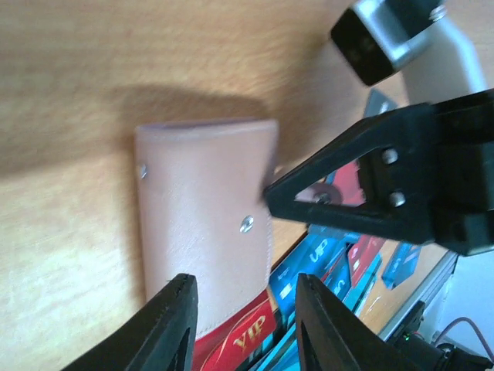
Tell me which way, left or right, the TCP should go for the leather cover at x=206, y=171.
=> Relative to my fingers, the leather cover at x=206, y=171 is on my left.
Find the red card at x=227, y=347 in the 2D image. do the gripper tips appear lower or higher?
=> The gripper tips are higher in the 2D image.
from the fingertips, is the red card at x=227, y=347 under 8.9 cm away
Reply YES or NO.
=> NO
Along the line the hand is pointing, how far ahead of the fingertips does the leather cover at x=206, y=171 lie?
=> The fingertips would draw even with the leather cover at x=206, y=171 after a forward move of 5.2 cm.
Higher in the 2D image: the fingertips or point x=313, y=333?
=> The fingertips are higher in the 2D image.
